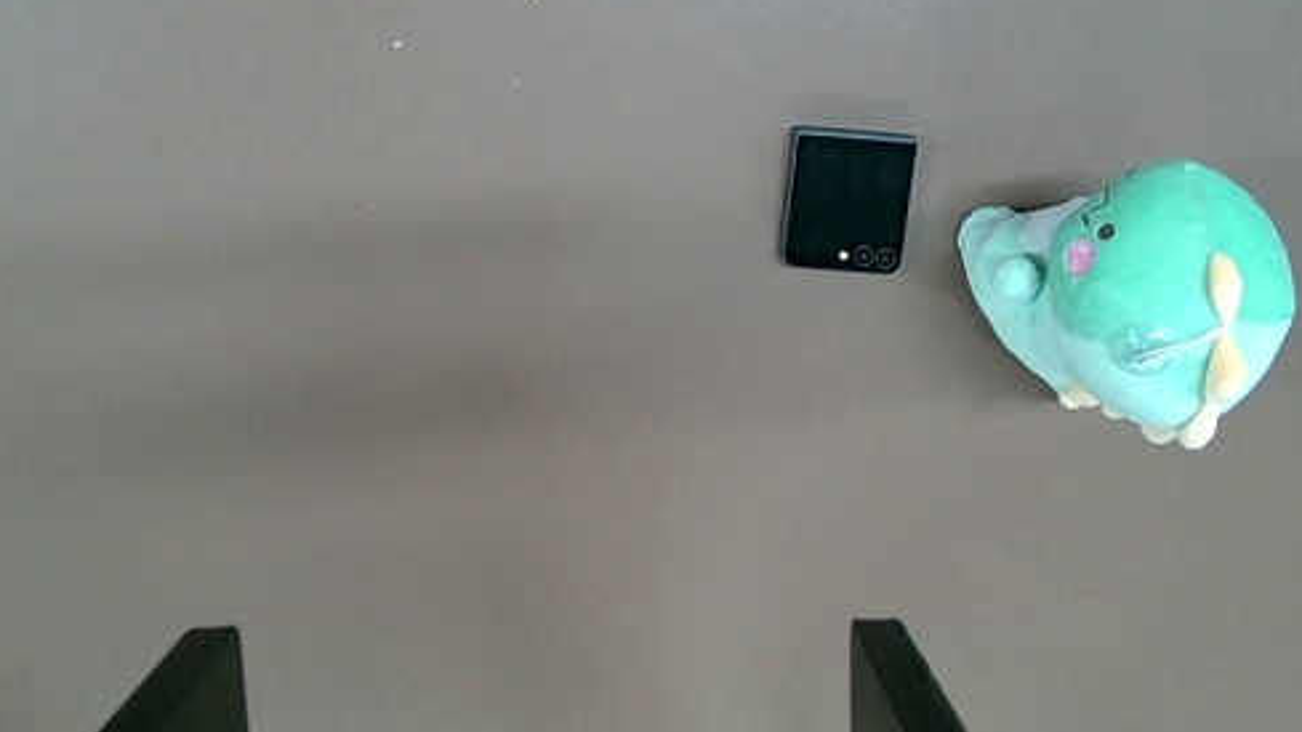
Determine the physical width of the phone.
roughly 0.072 meters

